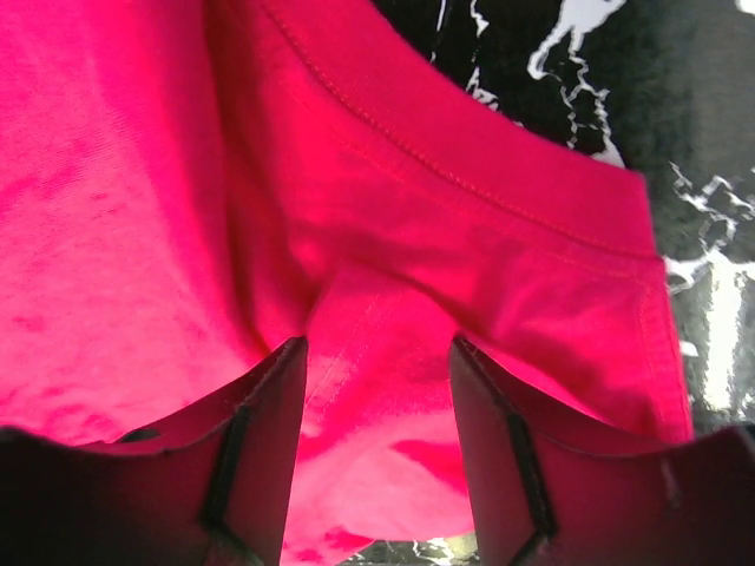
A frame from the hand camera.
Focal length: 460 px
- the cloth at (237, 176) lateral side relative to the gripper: left
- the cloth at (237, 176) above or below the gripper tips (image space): above
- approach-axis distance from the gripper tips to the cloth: 29 mm
